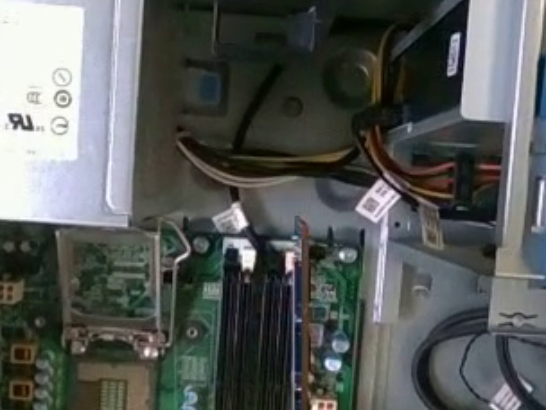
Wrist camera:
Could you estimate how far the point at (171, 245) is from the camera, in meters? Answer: That's 0.338 meters.
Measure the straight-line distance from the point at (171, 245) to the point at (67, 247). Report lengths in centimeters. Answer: Straight line: 4.9 centimeters.
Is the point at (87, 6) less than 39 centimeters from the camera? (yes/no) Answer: Yes
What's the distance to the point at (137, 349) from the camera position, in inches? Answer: Around 13.4 inches.
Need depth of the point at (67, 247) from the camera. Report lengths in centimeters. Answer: Estimated at 32.1 centimeters.
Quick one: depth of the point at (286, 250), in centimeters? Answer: 34.7 centimeters.
